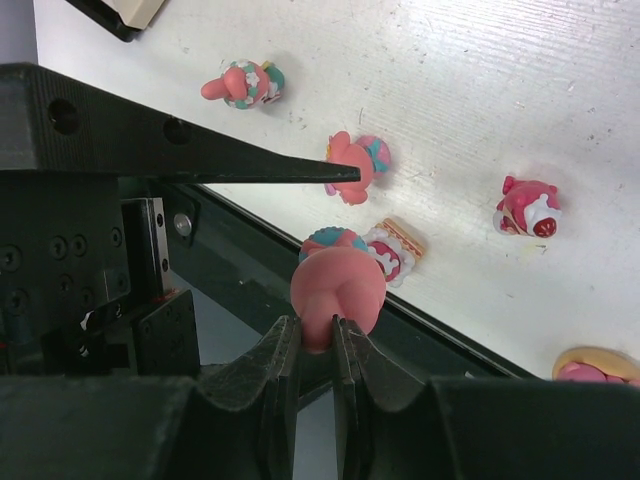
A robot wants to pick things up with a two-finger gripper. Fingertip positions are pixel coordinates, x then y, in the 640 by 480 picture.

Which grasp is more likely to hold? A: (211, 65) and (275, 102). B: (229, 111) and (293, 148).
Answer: A

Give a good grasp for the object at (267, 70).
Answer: [[211, 67], [274, 104]]

